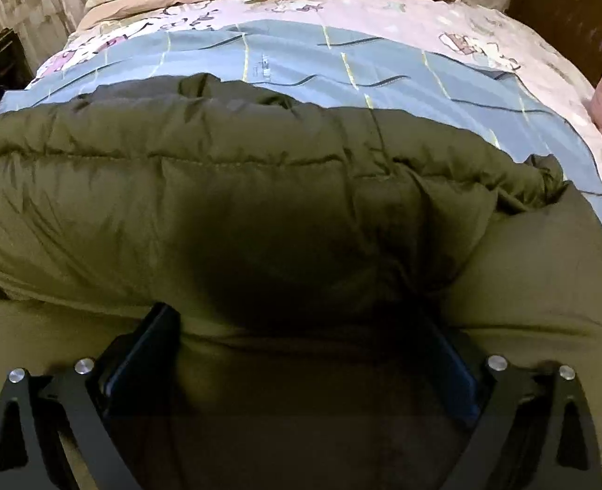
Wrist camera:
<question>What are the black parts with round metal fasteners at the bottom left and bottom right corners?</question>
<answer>The gripper's fingers</answer>
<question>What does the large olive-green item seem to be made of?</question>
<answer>Padded, quilted fabric</answer>
<question>I'd like to know how much farther the blue checked sheet at (298, 57) is than point (371, 103) from where the camera is. Give it in cm.</question>
<answer>5.2cm</answer>
<question>Would the pink cartoon-print cover at (508, 43) be more than 30cm from the camera in this shot? Write 1 for yes and 0 for no.</question>
<answer>1</answer>
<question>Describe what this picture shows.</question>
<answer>A gripper with two black fingers is pressed into a puffy dark olive padded item, with blue and pink printed bedding behind it.</answer>
